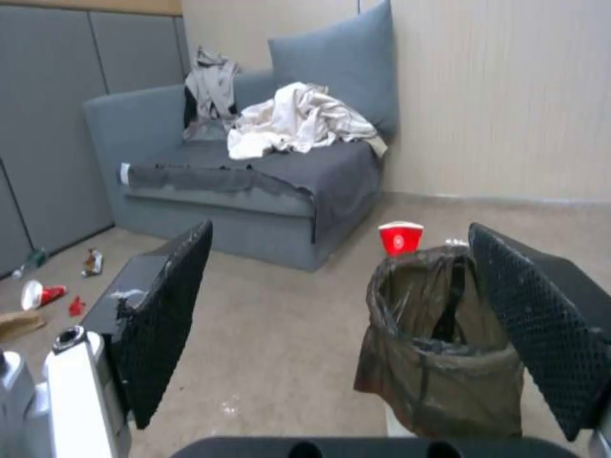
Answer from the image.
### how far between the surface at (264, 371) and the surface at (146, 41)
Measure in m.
1.78 meters

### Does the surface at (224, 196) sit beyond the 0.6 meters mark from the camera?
yes

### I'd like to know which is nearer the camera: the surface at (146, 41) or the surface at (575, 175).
the surface at (575, 175)

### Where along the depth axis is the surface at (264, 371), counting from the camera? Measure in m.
0.79 meters

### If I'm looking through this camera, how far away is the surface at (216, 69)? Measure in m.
1.88 meters

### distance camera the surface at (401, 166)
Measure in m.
1.66 meters

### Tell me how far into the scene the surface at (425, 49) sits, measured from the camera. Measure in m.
1.46 meters

